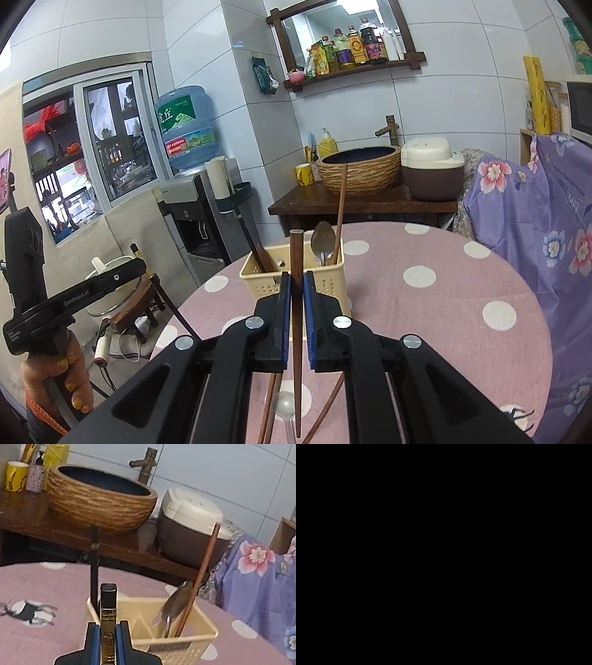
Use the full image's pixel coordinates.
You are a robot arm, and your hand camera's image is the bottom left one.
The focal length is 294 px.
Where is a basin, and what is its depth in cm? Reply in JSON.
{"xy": [102, 498], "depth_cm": 84.2}
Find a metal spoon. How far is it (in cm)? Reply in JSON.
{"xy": [177, 603], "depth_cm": 34.4}
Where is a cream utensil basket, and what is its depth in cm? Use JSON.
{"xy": [177, 641], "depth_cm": 28.5}
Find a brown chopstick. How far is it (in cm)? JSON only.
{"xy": [205, 564], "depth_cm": 36.1}
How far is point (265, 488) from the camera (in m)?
1.234
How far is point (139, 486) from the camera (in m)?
1.092
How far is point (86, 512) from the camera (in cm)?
87.1
